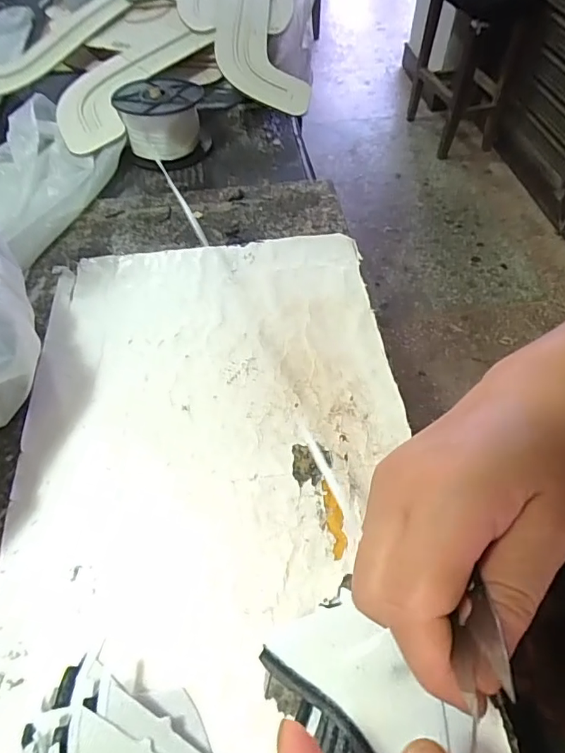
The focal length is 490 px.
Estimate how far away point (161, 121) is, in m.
0.495
